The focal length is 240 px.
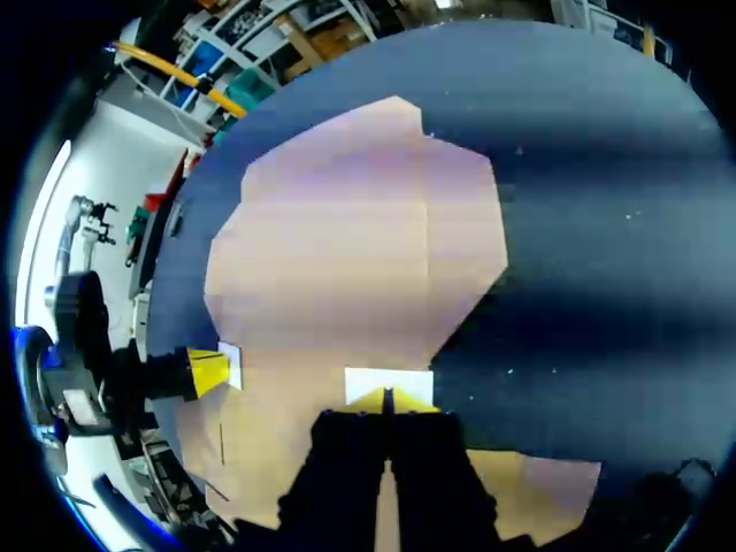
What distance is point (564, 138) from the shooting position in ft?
0.287

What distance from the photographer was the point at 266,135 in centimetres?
23.1

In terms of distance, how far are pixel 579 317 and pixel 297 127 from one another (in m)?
0.284

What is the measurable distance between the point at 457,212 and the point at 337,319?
0.082 m

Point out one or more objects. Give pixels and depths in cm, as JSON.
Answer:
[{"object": "cardboard", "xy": [357, 230], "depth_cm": 13.1}]

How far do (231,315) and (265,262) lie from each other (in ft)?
0.195

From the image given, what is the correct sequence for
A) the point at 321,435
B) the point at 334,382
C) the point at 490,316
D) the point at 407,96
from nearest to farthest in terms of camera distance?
the point at 321,435 → the point at 490,316 → the point at 334,382 → the point at 407,96

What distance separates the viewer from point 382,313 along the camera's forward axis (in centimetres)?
11.6

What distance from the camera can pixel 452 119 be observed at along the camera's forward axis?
121mm

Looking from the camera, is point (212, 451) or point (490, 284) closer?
point (490, 284)

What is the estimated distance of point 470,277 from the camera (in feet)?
0.329

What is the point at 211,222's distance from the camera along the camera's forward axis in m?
0.244

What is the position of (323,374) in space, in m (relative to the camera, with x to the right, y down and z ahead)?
(-0.034, 0.044, 0.125)

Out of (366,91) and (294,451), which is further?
(366,91)

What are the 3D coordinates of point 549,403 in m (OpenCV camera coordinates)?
(0.069, 0.046, 0.077)

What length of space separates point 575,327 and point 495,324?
0.123ft

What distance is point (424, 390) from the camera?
0.331 ft

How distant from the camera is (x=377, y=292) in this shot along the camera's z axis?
0.119 metres
